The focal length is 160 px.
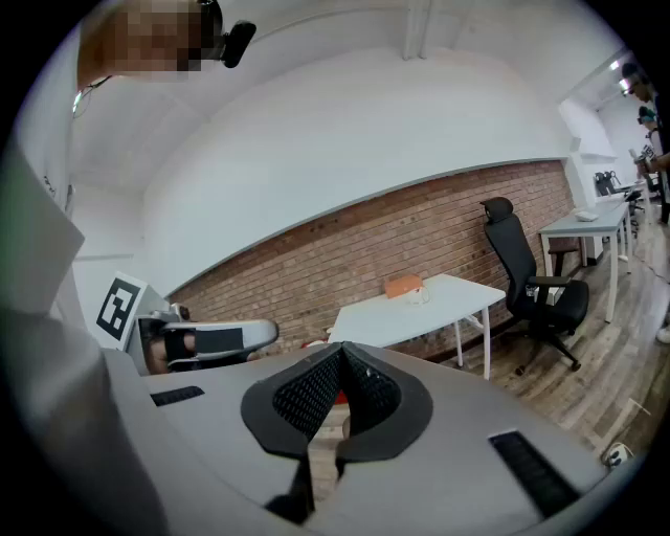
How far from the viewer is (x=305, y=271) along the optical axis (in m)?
1.206

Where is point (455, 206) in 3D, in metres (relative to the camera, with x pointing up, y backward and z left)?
(0.458, -1.003, -0.883)

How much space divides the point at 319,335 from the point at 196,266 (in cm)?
134.7

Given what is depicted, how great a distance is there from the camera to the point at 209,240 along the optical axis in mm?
1152

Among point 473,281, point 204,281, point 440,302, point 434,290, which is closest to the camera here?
point 440,302

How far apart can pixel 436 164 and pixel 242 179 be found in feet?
4.762

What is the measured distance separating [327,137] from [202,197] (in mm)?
1227

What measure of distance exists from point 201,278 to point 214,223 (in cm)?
70.9

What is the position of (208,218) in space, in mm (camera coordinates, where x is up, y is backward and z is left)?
(430, -1130, 1162)

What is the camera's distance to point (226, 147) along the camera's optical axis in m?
1.040

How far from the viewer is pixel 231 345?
12.2 centimetres

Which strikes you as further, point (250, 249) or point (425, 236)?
point (250, 249)

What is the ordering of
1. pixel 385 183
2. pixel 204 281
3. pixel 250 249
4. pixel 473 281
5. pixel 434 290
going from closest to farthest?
pixel 434 290 → pixel 385 183 → pixel 473 281 → pixel 250 249 → pixel 204 281

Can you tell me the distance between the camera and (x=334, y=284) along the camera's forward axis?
3.873ft

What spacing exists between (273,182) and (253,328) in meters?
1.184

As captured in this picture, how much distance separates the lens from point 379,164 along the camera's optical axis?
92.9 centimetres

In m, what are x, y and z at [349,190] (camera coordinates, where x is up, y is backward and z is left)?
(0.502, -0.971, -0.060)

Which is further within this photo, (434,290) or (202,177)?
(202,177)

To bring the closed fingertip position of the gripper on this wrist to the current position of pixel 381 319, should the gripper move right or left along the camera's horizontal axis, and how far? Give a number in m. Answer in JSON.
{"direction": "right", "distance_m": 0.213}

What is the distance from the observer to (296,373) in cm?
6.0

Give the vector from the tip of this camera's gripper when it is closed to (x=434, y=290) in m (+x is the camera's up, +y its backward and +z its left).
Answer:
(-0.084, -0.717, -0.553)

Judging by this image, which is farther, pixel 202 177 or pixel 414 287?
pixel 202 177

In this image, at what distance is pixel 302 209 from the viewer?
3.359 ft

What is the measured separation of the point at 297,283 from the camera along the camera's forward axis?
1223 millimetres

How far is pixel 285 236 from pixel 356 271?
0.628 meters

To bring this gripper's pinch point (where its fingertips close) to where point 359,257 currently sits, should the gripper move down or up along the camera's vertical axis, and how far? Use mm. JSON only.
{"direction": "up", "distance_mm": 124}

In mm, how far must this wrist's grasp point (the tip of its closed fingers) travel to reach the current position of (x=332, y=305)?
1117
